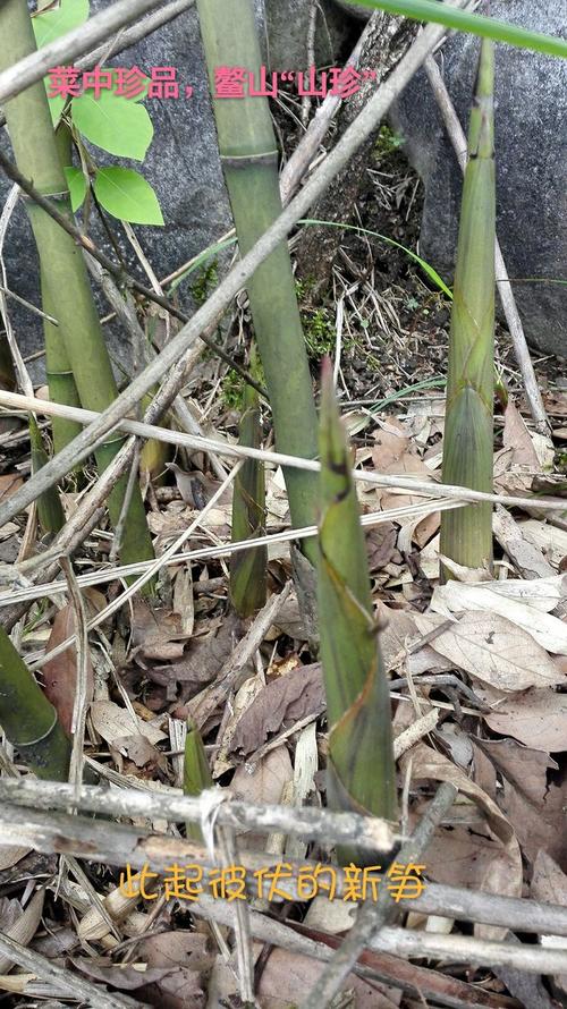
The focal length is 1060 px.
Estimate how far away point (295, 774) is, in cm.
63.1
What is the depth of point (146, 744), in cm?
66.5
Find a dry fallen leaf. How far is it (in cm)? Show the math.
Location: (496, 820)
Edges: (423, 743), (505, 931)
Size in pixels = √((505 - 423)² + (931 - 743)²) = 205 px
Real size ≈ 11.2 cm
Distance = focal length × real size / size in pixels = 1060 × 11.2 / 205 = 57.9 cm
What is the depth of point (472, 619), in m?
0.666
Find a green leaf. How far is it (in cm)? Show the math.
Location: (113, 124)
Edges: (73, 101), (150, 143)
Size in pixels = √((150 - 73)² + (143 - 101)²) = 88 px
Real size ≈ 5.6 cm
Distance = focal length × real size / size in pixels = 1060 × 5.6 / 88 = 67.5 cm
